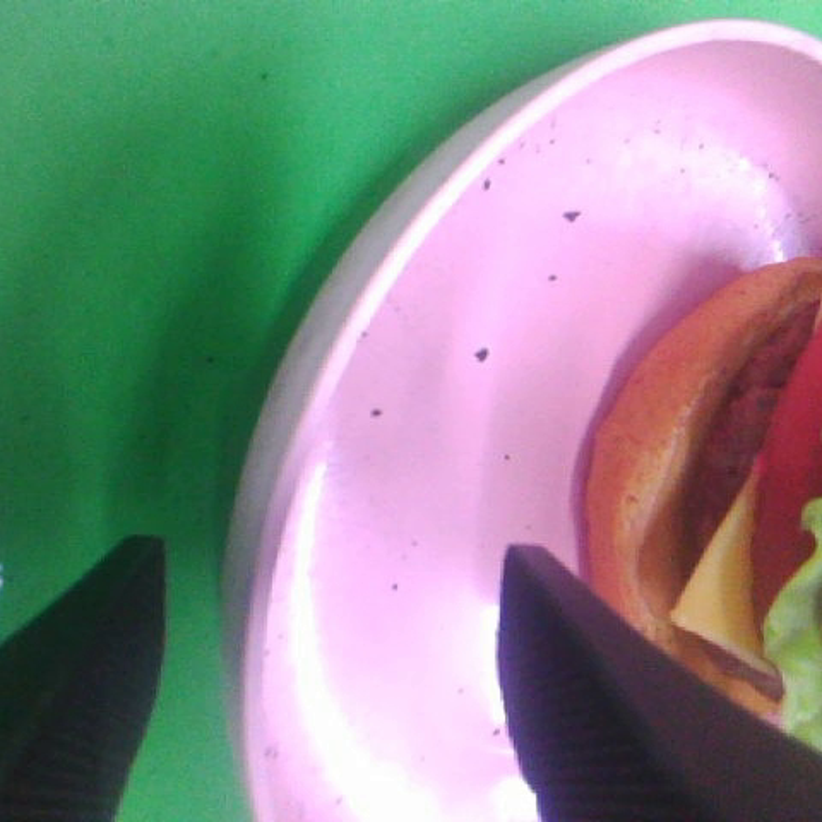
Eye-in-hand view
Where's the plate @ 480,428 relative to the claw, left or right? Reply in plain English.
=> For the plate @ 480,428, it's right.
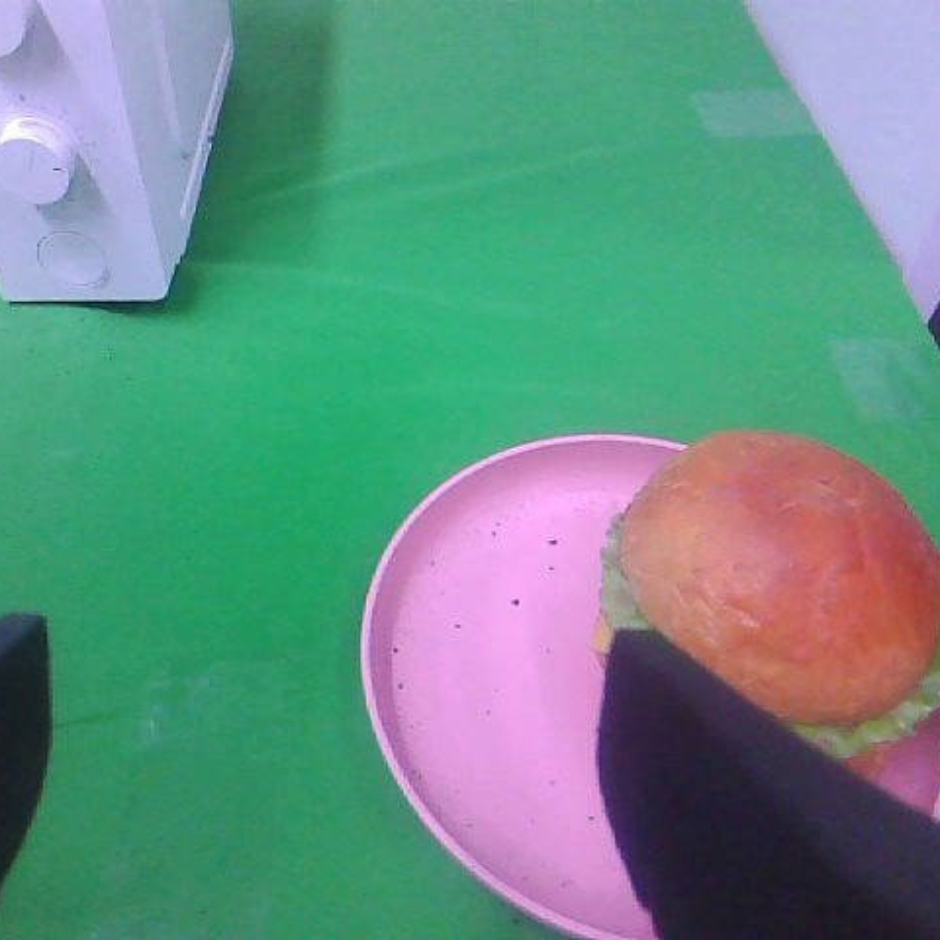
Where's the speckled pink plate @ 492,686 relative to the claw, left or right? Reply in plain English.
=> For the speckled pink plate @ 492,686, it's right.
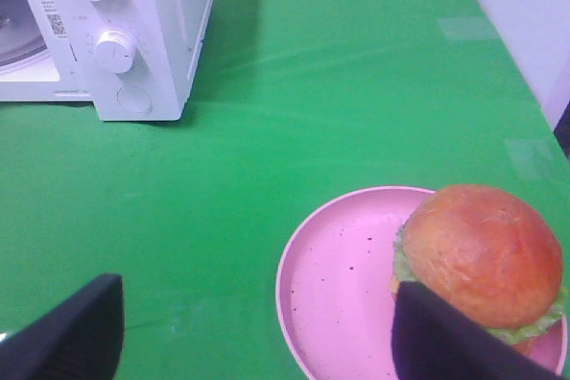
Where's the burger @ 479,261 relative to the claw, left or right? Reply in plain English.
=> For the burger @ 479,261, it's right.
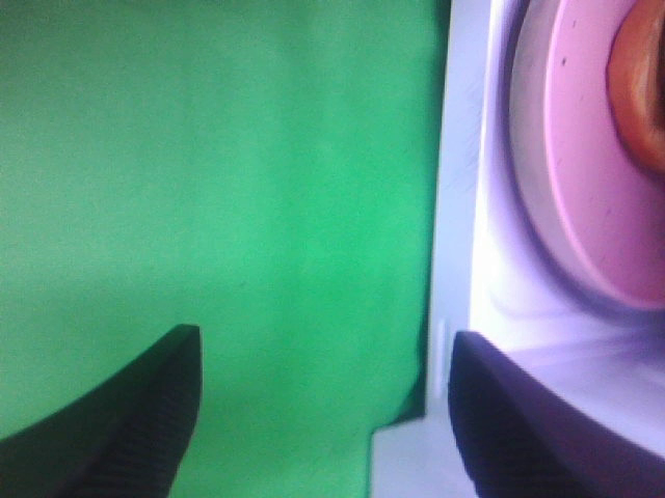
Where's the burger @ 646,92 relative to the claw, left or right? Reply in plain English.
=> For the burger @ 646,92, it's right.
